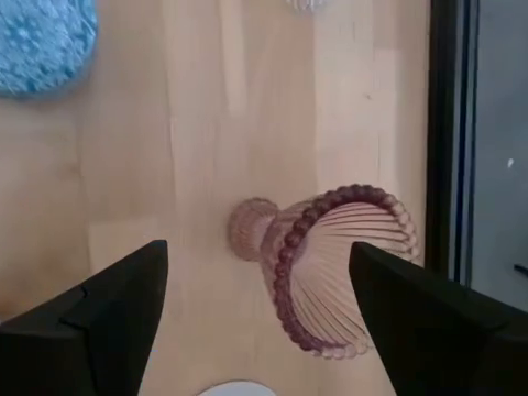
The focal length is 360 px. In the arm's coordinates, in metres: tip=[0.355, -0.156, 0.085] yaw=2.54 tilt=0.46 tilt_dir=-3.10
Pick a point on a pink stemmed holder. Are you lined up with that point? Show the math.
Pink stemmed holder: pixel (369, 210)
Spot straight below the gripper: (182, 215)
Gap right in the picture ≈ 0.056 m
Gap up in the picture ≈ 0.010 m
Picture right, in the arm's axes = (cos(yaw), sin(yaw)) = (cos(2.54), sin(2.54)) = (-0.824, 0.566)
Picture up, in the arm's axes = (-sin(yaw), cos(yaw)) = (-0.566, -0.824)
Move = gap right · picture right + gap up · picture up = 0.056 · (-0.824, 0.566) + 0.010 · (-0.566, -0.824) = (-0.052, 0.023) m
Target = tip + move = (0.355, -0.156) + (-0.052, 0.023) = (0.303, -0.133) m
Length of the move = √((-0.052)² + 0.023²) = 0.057 m
Lined up (within 0.02 m)? 0.057 ≥ 0.02, so no
